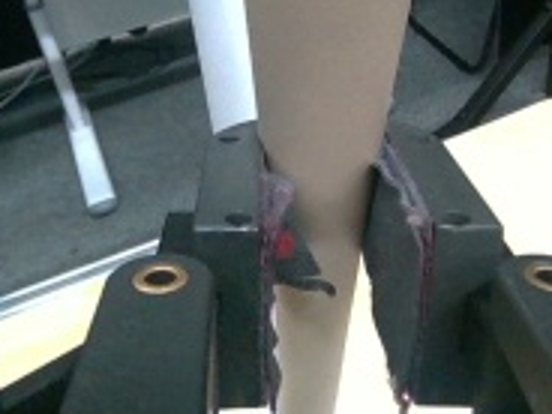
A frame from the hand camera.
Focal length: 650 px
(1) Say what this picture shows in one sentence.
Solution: A black robotic gripper has its two jaws on either side of a brown, cardboard-like tube.
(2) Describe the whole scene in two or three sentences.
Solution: A brown tube stands between the two black jaws of a gripper, whose inner faces have a worn, purplish lining. Below and to the right is a pale, wood-coloured surface. Behind it is a grey floor with a silver metal leg on the left and dark legs or bars at the upper right.
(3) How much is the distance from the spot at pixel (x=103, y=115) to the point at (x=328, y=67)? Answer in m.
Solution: About 1.83m
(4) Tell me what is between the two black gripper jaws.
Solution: A brown tube is between the jaws.
